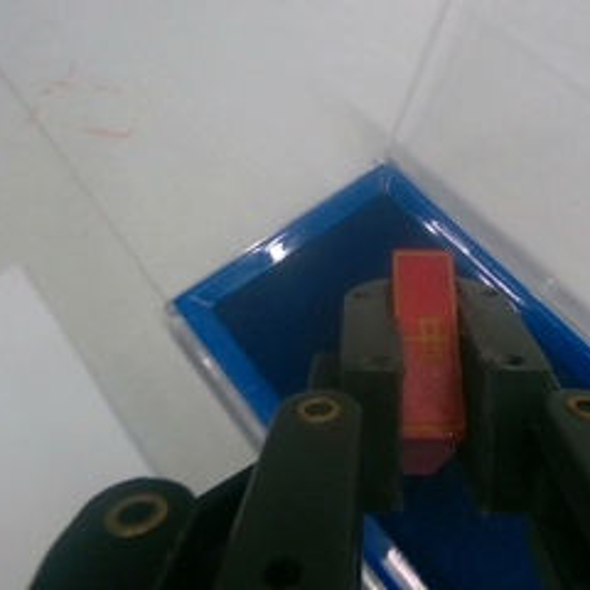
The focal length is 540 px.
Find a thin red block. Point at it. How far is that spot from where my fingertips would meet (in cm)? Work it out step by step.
Where the fingertips would meet: pixel (415, 325), depth ≈ 11.2 cm
Thin red block: pixel (431, 357), depth ≈ 9.0 cm
Forward = object depth - fingertip depth = 9.0 - 11.2 = -2.2 cm
Right of the fingertips ≈ 0.1 cm
Down from the fingertips ≈ 0.4 cm
Total distance = √(forward² + right² + down²) = √((-2.2)² + 0.1² + 0.4²) = 2.2 cm
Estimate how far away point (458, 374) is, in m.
0.088
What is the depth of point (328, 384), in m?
0.081
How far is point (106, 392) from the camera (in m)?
0.159
